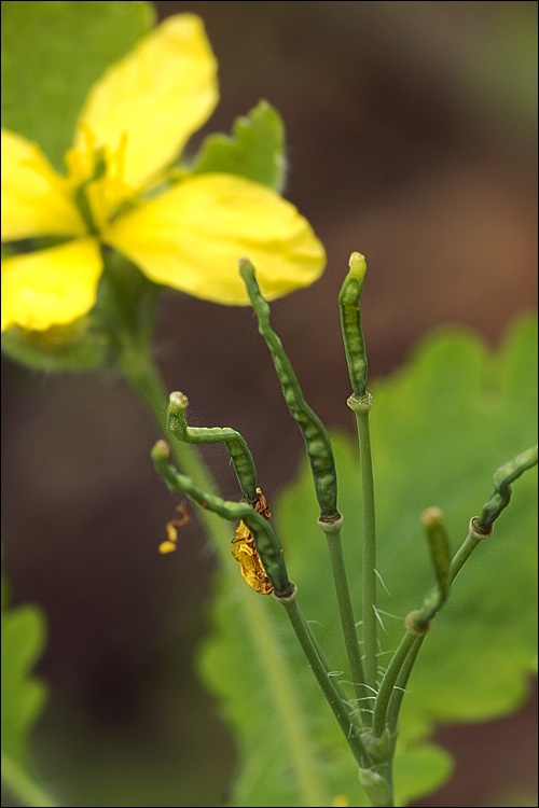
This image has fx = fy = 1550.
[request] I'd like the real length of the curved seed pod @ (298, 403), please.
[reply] ~0.016m
